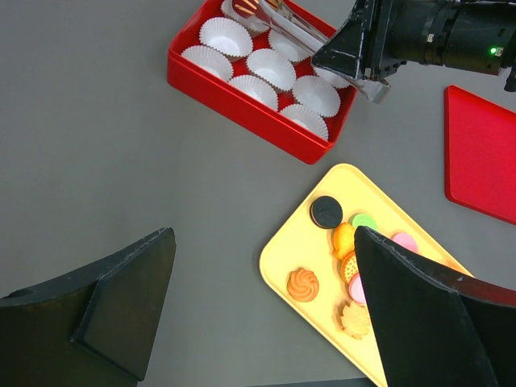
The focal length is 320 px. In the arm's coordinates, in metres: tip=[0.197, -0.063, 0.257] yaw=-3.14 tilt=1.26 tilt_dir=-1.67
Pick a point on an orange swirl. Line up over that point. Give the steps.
Orange swirl: pixel (303, 282)
Where the gripper would land: (204, 283)
Offset right in the image: about 0.120 m
Offset up in the image: about 0.003 m
Image right, in the arm's axes = (cos(yaw), sin(yaw)) = (cos(-3.14), sin(-3.14)) = (-1.000, -0.002)
Image up, in the arm's axes = (-sin(yaw), cos(yaw)) = (0.002, -1.000)
Move = offset right * image right + offset up * image up = 0.120 * (-1.000, -0.002) + 0.003 * (0.002, -1.000) = (-0.120, -0.003) m
Target = tip + move = (0.197, -0.063) + (-0.120, -0.003) = (0.077, -0.066) m
Distance to move = sqrt((-0.120)^2 + (-0.003)^2) = 0.120 m
Lined up already (within 0.02 m)? 0.120 >= 0.02, so no
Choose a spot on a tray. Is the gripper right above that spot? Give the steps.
Tray: pixel (301, 245)
Where the gripper would land: (204, 283)
Offset right in the image: about 0.124 m
Offset up in the image: about 0.052 m
Image right, in the arm's axes = (cos(yaw), sin(yaw)) = (cos(-3.14), sin(-3.14)) = (-1.000, -0.002)
Image up, in the arm's axes = (-sin(yaw), cos(yaw)) = (0.002, -1.000)
Move = offset right * image right + offset up * image up = 0.124 * (-1.000, -0.002) + 0.052 * (0.002, -1.000) = (-0.124, -0.052) m
Target = tip + move = (0.197, -0.063) + (-0.124, -0.052) = (0.073, -0.115) m
Distance to move = sqrt((-0.124)^2 + (-0.052)^2) = 0.134 m
Lined up (within 0.02 m)? 0.134 >= 0.02, so no
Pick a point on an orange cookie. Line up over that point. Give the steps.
Orange cookie: pixel (344, 233)
Where the gripper would land: (204, 283)
Offset right in the image: about 0.178 m
Offset up in the image: about 0.068 m
Image right, in the arm's axes = (cos(yaw), sin(yaw)) = (cos(-3.14), sin(-3.14)) = (-1.000, -0.002)
Image up, in the arm's axes = (-sin(yaw), cos(yaw)) = (0.002, -1.000)
Move = offset right * image right + offset up * image up = 0.178 * (-1.000, -0.002) + 0.068 * (0.002, -1.000) = (-0.178, -0.068) m
Target = tip + move = (0.197, -0.063) + (-0.178, -0.068) = (0.019, -0.131) m
Distance to move = sqrt((-0.178)^2 + (-0.068)^2) = 0.191 m
Lined up already (within 0.02 m)? 0.191 >= 0.02, so no
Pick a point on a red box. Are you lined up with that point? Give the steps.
Red box: pixel (187, 76)
Where the gripper would land: (204, 283)
Offset right in the image: about -0.045 m
Offset up in the image: about 0.255 m
Image right, in the arm's axes = (cos(yaw), sin(yaw)) = (cos(-3.14), sin(-3.14)) = (-1.000, -0.002)
Image up, in the arm's axes = (-sin(yaw), cos(yaw)) = (0.002, -1.000)
Move = offset right * image right + offset up * image up = -0.045 * (-1.000, -0.002) + 0.255 * (0.002, -1.000) = (0.046, -0.255) m
Target = tip + move = (0.197, -0.063) + (0.046, -0.255) = (0.243, -0.318) m
Distance to move = sqrt(0.046^2 + (-0.255)^2) = 0.259 m
Lined up (within 0.02 m)? 0.259 >= 0.02, so no
